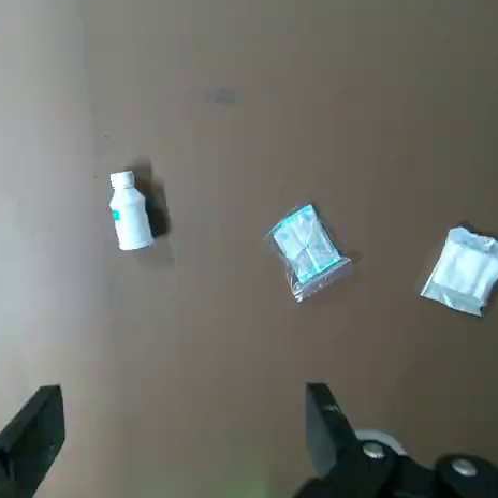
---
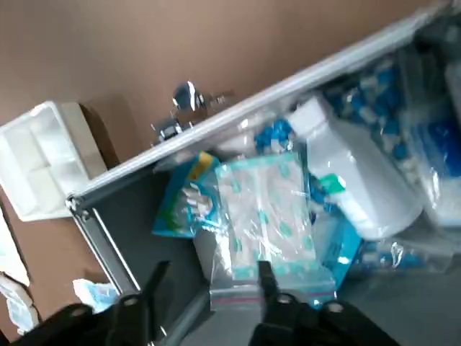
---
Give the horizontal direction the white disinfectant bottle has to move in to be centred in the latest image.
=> left
